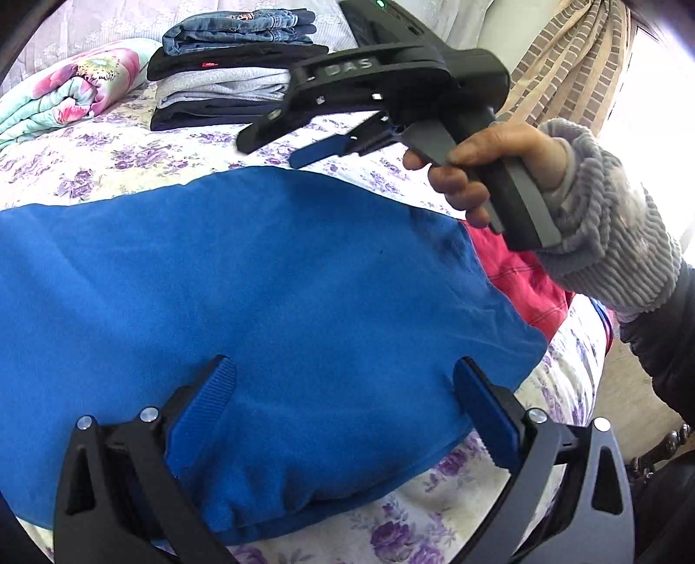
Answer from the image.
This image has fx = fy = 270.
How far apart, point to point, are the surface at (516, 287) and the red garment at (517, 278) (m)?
0.013 meters
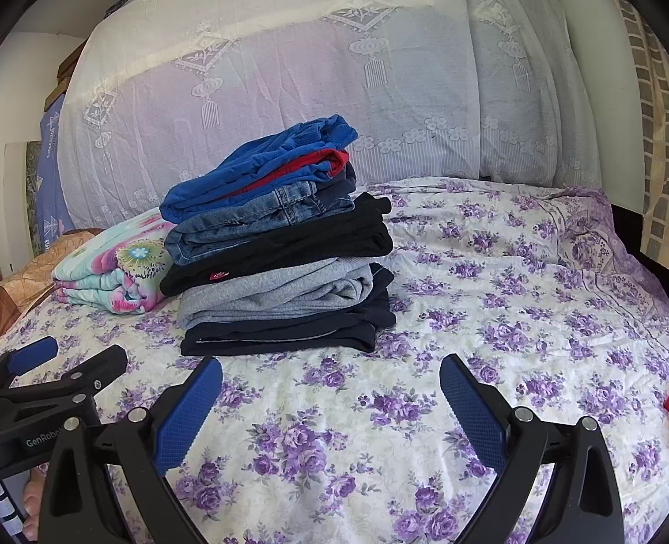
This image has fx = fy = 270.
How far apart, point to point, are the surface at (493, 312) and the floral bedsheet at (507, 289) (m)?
0.099 meters
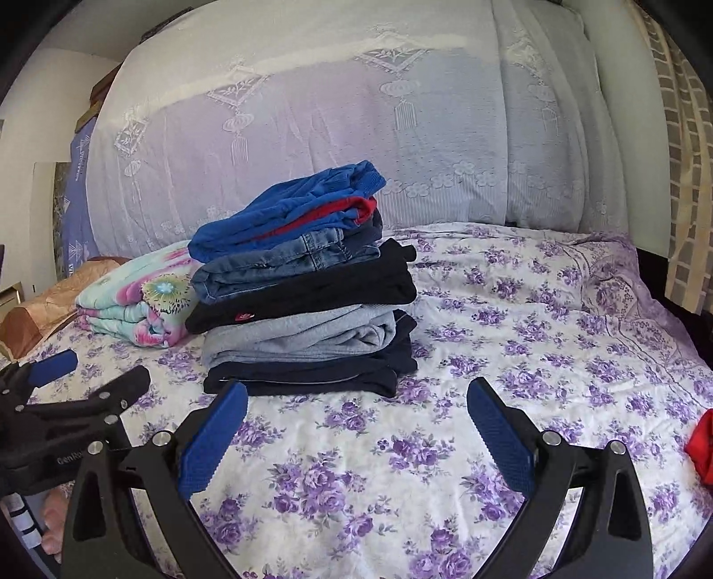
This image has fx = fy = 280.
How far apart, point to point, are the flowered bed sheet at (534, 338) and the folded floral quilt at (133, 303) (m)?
0.694 meters
